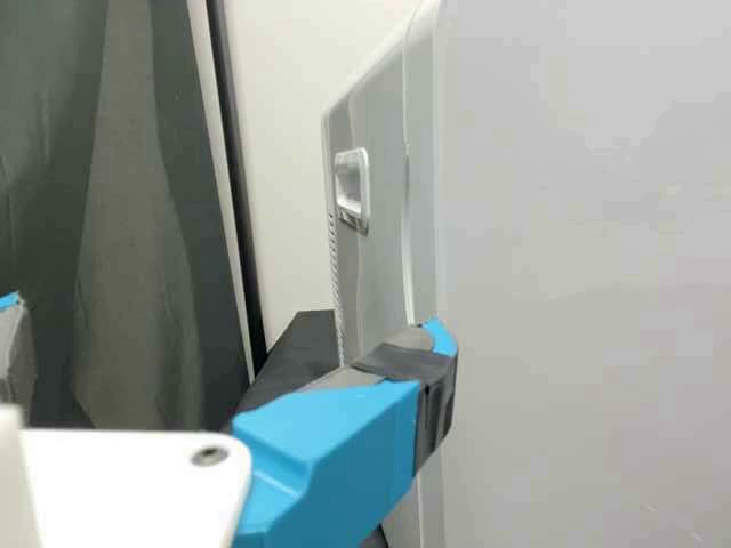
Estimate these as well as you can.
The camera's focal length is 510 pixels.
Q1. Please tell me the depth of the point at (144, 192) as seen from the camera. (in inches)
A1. about 28.6 in

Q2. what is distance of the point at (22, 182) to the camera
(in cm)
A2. about 71.9 cm

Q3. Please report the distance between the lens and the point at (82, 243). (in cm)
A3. about 73.6 cm

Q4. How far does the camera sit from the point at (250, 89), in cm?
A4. about 78.4 cm

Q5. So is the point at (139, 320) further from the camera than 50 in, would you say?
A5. no

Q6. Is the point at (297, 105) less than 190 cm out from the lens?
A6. yes

